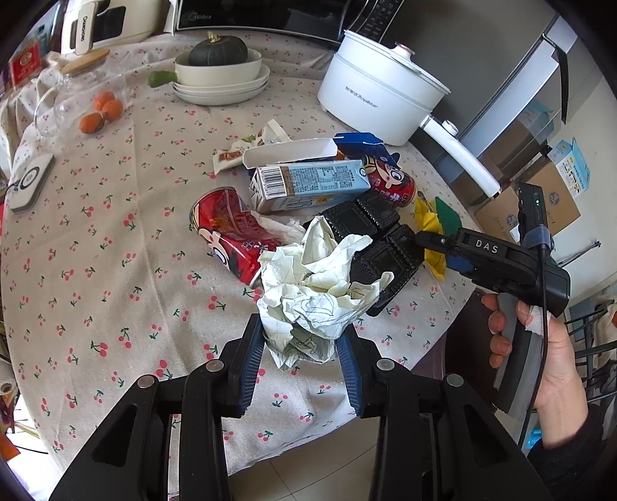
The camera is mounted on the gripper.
Q: depth check: point (126, 188) vs point (186, 354), which is farther
A: point (126, 188)
Q: Could you estimate how far point (343, 453) is from the camera (cm)?
A: 41.2
Q: Estimate the real-world distance between point (352, 296) and point (398, 219). Use cm.
A: 19.0
